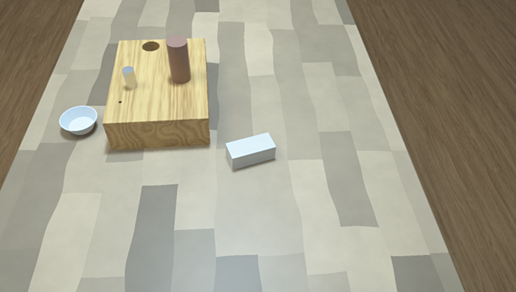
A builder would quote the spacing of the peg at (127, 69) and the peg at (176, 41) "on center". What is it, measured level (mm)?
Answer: 72
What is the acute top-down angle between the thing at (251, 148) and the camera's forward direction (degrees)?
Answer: 66
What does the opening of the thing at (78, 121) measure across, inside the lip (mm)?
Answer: 50
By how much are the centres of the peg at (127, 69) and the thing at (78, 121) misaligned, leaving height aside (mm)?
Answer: 84
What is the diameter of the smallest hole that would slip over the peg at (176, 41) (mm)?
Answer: 29
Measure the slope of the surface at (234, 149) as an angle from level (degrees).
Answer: 0
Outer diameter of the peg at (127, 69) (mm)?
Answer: 16
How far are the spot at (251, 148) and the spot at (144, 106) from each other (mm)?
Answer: 158
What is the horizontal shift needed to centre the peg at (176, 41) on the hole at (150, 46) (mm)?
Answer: 98
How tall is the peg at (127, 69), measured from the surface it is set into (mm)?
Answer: 30
